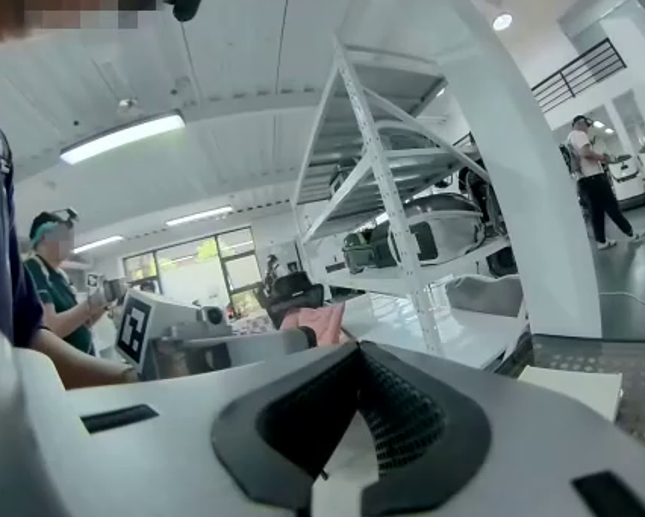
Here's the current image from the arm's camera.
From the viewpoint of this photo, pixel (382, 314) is 171.6 cm away.
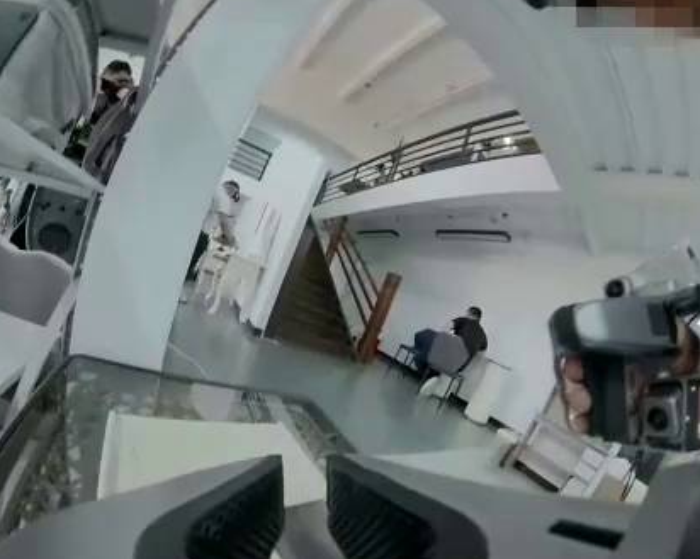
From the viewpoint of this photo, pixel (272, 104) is 570.5 cm away.
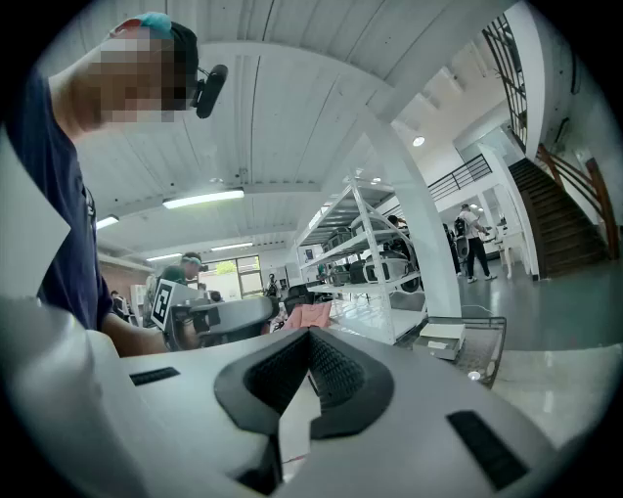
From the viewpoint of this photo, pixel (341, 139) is 170.9 cm away.
